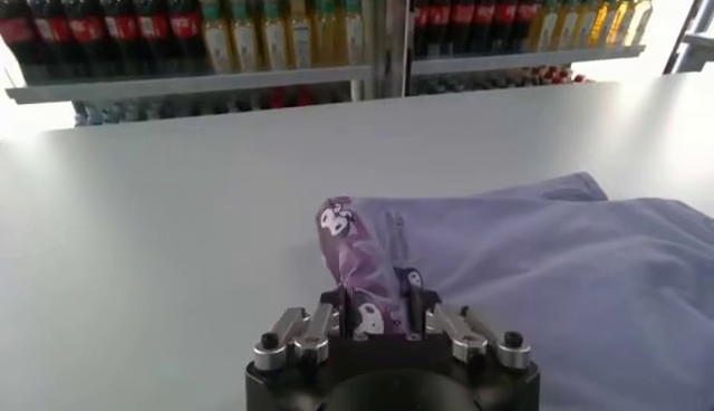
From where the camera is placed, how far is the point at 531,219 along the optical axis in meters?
0.297

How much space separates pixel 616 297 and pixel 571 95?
1.578 feet

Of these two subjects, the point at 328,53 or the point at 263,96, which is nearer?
the point at 328,53

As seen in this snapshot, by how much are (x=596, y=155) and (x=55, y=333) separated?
525 mm

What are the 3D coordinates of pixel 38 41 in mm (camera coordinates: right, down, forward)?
(-727, -386, 834)

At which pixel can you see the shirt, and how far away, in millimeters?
(557, 279), 244 millimeters

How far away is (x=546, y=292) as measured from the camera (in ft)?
0.784

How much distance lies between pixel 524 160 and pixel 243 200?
1.011ft

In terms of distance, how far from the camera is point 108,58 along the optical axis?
0.888m

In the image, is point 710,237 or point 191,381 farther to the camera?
point 710,237

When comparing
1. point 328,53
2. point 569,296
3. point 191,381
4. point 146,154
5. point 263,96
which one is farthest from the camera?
point 263,96

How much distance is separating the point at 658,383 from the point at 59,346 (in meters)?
0.337

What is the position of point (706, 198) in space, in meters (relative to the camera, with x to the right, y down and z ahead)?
(0.339, -0.013, 0.354)

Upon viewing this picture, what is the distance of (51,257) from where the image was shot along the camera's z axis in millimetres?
279

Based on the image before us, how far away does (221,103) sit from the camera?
1.184 m

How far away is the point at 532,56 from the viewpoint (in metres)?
1.131

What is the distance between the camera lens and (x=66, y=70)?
0.877 metres

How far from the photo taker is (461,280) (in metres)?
0.267
